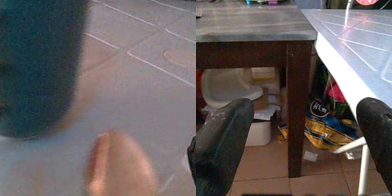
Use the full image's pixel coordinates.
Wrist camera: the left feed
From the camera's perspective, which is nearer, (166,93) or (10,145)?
(10,145)

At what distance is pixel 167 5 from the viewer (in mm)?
506

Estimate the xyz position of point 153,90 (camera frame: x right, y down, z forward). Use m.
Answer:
(0.045, -0.006, 0.273)

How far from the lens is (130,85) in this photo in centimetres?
27.1

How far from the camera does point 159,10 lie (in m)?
0.476

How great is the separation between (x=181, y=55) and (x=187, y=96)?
0.084 metres

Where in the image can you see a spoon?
(121,193)

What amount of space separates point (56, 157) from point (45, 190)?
0.076 ft

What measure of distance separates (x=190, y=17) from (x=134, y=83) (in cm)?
24.7

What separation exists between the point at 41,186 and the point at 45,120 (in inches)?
1.40

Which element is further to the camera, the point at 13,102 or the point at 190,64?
the point at 190,64

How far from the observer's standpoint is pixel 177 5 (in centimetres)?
52.1

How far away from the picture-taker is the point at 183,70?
319 mm

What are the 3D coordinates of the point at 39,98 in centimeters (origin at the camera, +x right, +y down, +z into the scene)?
(-2.9, 0.1, 16.1)

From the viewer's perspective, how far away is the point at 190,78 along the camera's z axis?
0.307 meters

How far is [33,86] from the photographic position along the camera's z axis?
156 mm

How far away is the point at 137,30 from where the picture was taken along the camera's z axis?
388 mm

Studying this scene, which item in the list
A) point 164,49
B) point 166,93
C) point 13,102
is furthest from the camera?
point 164,49
